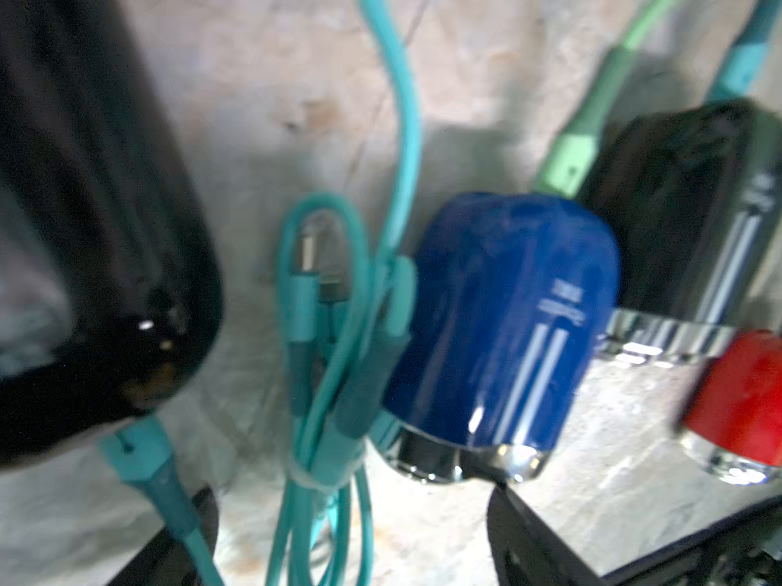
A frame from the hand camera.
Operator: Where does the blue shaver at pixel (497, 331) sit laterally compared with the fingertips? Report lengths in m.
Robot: right by 0.032 meters
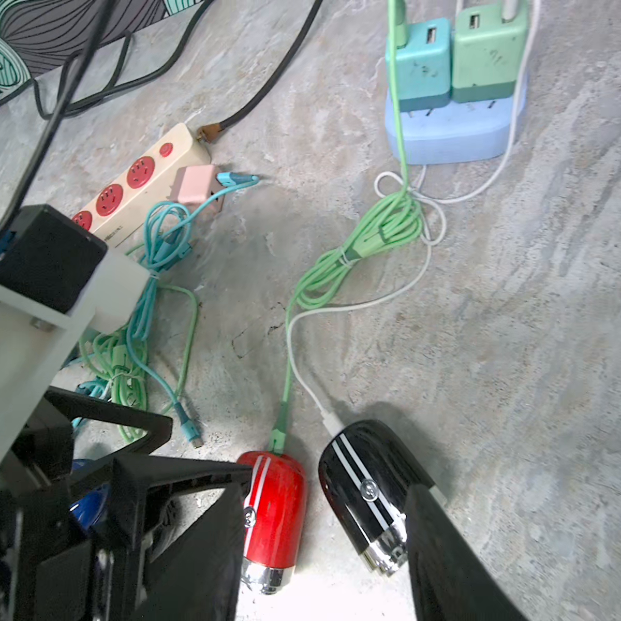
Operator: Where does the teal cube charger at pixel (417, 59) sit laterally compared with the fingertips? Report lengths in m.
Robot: right by 0.063 meters
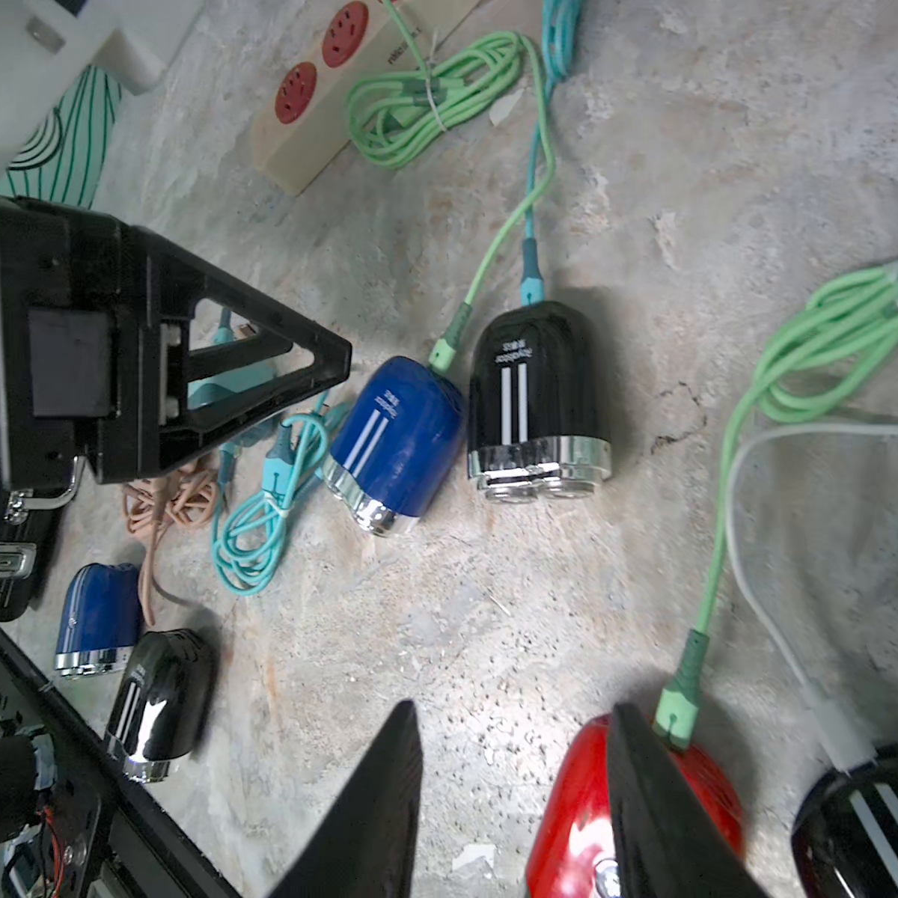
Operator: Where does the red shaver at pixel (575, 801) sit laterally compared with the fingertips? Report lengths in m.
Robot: right by 0.020 meters
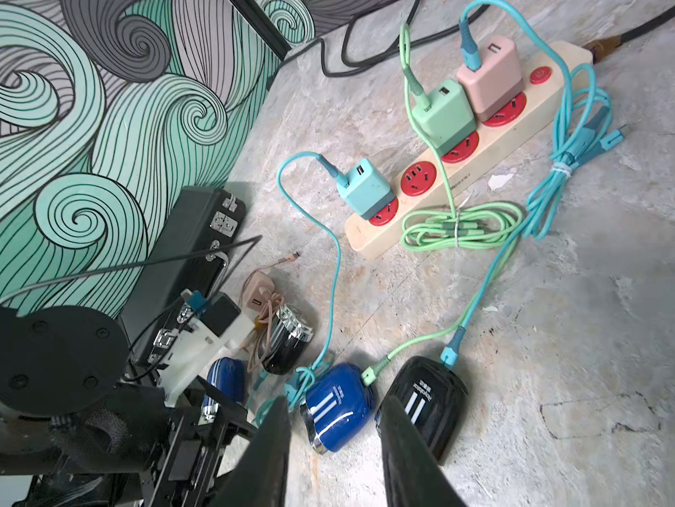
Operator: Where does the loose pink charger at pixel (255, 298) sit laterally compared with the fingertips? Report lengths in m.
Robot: left by 0.104 meters
